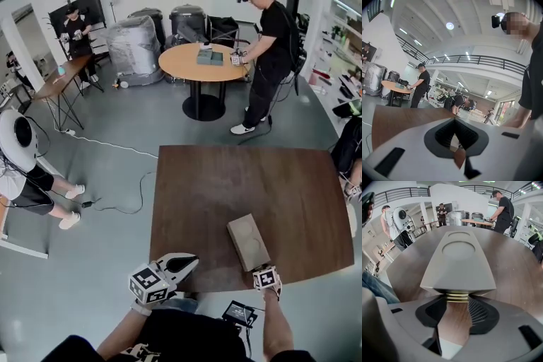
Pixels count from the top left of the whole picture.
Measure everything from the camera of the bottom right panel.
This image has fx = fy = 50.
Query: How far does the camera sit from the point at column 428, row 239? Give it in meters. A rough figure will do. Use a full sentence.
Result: The distance between the lens and the point at column 428, row 239 is 0.37 meters.
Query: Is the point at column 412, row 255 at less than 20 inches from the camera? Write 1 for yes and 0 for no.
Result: 1
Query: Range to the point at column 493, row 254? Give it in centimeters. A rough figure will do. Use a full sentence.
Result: Seen from the camera, the point at column 493, row 254 lies at a depth of 20 centimeters.
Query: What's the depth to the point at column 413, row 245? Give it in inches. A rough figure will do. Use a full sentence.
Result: The range from the camera to the point at column 413, row 245 is 13 inches.
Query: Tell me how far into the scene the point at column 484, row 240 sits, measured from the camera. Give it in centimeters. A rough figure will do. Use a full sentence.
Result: The point at column 484, row 240 sits 28 centimeters from the camera.
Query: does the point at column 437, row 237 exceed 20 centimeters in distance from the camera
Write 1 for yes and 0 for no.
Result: 1
